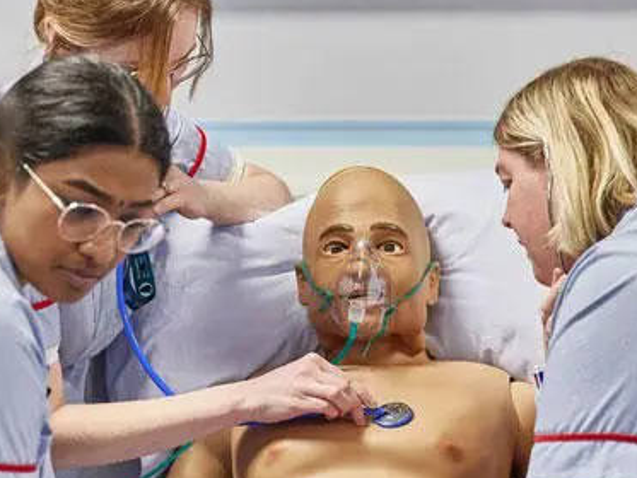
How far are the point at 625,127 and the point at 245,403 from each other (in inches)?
31.2

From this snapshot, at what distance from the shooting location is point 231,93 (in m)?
3.95

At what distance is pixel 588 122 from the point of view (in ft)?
7.54

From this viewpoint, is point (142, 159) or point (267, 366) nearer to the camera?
point (142, 159)

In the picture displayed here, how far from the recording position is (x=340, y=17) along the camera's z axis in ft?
12.9

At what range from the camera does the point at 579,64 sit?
7.86 feet

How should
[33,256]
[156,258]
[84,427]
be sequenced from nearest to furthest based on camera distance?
[33,256], [84,427], [156,258]

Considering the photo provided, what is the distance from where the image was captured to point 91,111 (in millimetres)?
2044

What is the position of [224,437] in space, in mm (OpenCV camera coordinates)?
(-176, 374, 2963)

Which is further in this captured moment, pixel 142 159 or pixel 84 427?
pixel 84 427

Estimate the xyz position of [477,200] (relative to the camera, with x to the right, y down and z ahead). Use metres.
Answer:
(0.32, -0.08, 3.23)

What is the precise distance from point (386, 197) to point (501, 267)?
29 centimetres

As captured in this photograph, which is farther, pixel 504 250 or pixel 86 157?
pixel 504 250

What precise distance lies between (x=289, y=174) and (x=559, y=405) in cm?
162

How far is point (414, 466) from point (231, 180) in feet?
2.60

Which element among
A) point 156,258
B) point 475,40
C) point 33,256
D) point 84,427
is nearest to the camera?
point 33,256

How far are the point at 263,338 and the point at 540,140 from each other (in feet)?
3.04

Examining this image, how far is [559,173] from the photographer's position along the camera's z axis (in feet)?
7.47

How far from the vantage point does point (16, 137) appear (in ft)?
6.72

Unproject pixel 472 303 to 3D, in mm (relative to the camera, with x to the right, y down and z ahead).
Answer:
(304, 127, 3130)

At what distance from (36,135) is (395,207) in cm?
112

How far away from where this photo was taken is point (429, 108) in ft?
12.9

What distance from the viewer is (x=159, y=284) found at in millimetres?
3053
